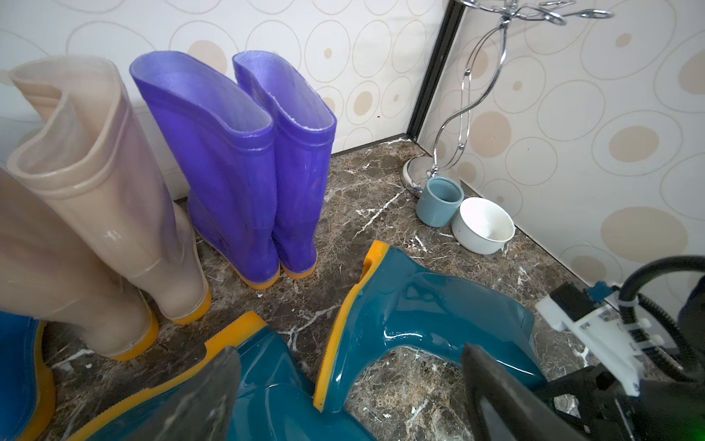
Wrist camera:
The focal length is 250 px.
jaw tips to the grey-blue cup at x=438, y=201 forward along the gripper's axis: 37.3 cm
the grey-blue cup at x=438, y=201 left/right of gripper: Right
